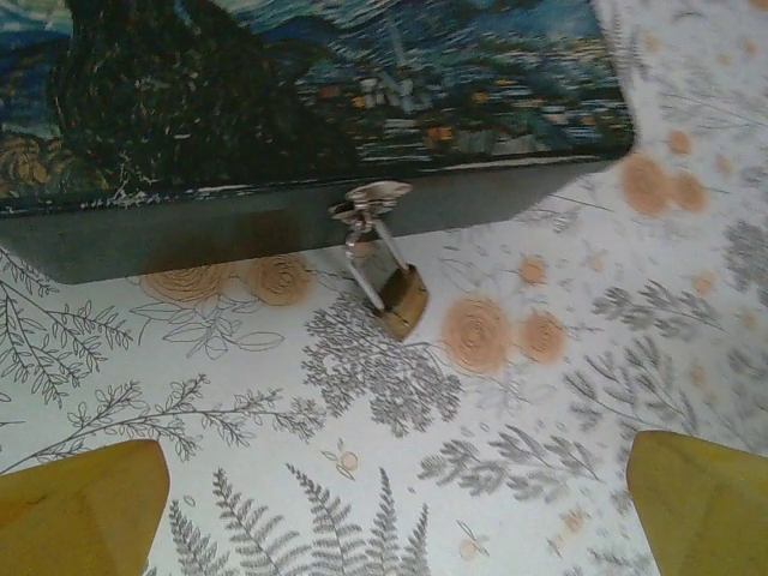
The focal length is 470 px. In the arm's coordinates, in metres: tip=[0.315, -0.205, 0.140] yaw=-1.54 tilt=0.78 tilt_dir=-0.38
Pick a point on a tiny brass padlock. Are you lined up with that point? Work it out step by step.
Tiny brass padlock: at (405, 300)
Where the gripper would land if it went straight down: (291, 432)
Offset right in the picture ~ 0.044 m
Offset up in the picture ~ 0.058 m
Picture right, in the arm's axes = (cos(yaw), sin(yaw)) = (cos(-1.54), sin(-1.54)) = (0.031, -1.000)
Picture up, in the arm's axes = (-sin(yaw), cos(yaw)) = (1.000, 0.031)
Move = offset right * picture right + offset up * picture up = 0.044 * (0.031, -1.000) + 0.058 * (1.000, 0.031) = (0.059, -0.042) m
New position = tip + move = (0.315, -0.205) + (0.059, -0.042) = (0.374, -0.247) m
Distance to move = sqrt(0.059**2 + (-0.042)**2) = 0.072 m
Lined up (within 0.02 m)? 0.072 >= 0.02, so no
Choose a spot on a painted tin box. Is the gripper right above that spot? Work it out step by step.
Painted tin box: at (301, 95)
Where the gripper would land if it went straight down: (291, 432)
Offset right in the picture ~ -0.016 m (measured in the arm's xy plane; from this camera angle, the point appears right of the landing spot)
Offset up in the picture ~ 0.108 m
Picture right, in the arm's axes = (cos(yaw), sin(yaw)) = (cos(-1.54), sin(-1.54)) = (0.031, -1.000)
Picture up, in the arm's axes = (-sin(yaw), cos(yaw)) = (1.000, 0.031)
Move = offset right * picture right + offset up * picture up = -0.016 * (0.031, -1.000) + 0.108 * (1.000, 0.031) = (0.108, 0.019) m
New position = tip + move = (0.315, -0.205) + (0.108, 0.019) = (0.423, -0.186) m
Distance to move = sqrt(0.108**2 + 0.019**2) = 0.110 m
Lined up (within 0.02 m)? 0.110 >= 0.02, so no
